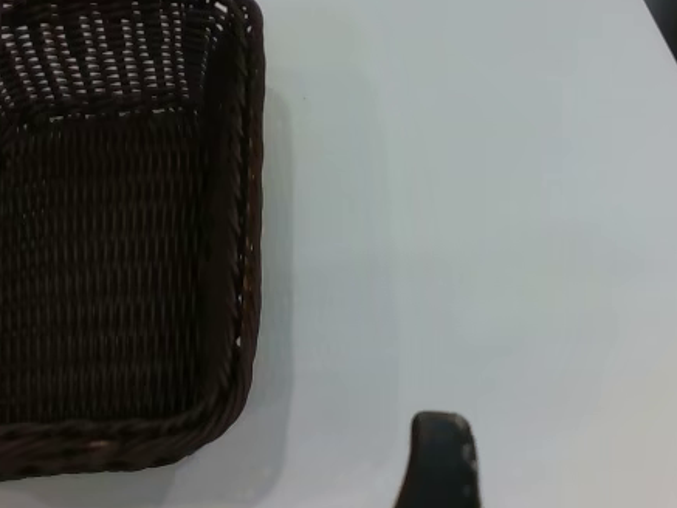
[request] camera to the black basket at 70,229 distance pls
In cm, please.
[reply] 58 cm
[request] what depth is the surface at 502,251 at
In cm, please.
[reply] 56 cm
[request] Compute the norm of the vector from the black basket at 70,229 to the surface at 17,499. In cm, please.
[reply] 16 cm
[request] Check which of the surface at 17,499 and the surface at 172,109 is farther from the camera.
[reply] the surface at 172,109
